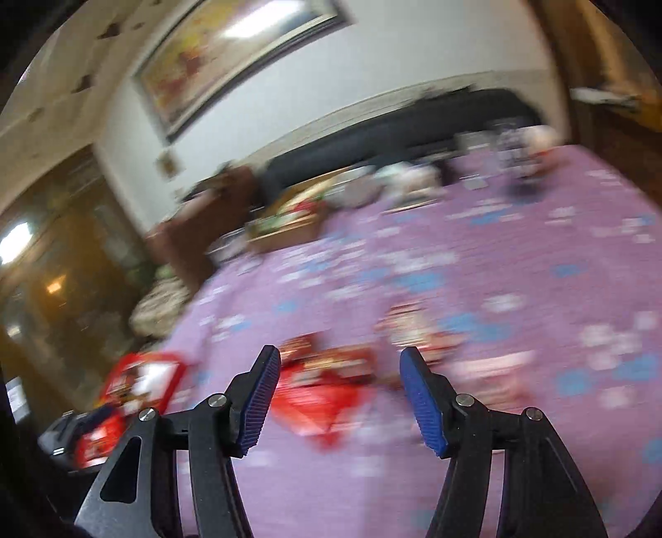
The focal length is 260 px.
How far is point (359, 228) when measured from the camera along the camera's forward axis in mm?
420

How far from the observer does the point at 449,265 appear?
0.267 metres

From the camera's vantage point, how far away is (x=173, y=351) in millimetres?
371

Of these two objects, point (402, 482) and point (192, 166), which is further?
point (192, 166)

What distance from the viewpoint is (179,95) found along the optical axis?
138.3 centimetres

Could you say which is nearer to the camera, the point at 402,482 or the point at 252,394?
the point at 252,394

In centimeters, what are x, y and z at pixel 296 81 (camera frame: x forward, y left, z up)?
(126.9, 27.7, 134.3)

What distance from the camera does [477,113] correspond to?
973 mm

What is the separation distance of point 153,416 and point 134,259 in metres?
3.479

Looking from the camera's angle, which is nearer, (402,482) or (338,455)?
(402,482)

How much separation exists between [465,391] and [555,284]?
14.8 cm

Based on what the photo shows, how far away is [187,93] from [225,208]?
121.5 cm

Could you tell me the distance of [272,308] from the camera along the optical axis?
0.350 m

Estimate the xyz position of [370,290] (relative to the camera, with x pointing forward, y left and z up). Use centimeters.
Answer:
(29.1, -3.7, -0.6)

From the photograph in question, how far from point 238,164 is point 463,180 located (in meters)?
1.904

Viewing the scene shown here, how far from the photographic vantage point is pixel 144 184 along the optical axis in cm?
214.1

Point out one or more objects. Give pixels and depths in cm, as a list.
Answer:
- tray (145, 377): 31.4 cm
- red packets (327, 393): 19.8 cm

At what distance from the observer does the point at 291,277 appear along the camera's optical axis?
15.38 inches
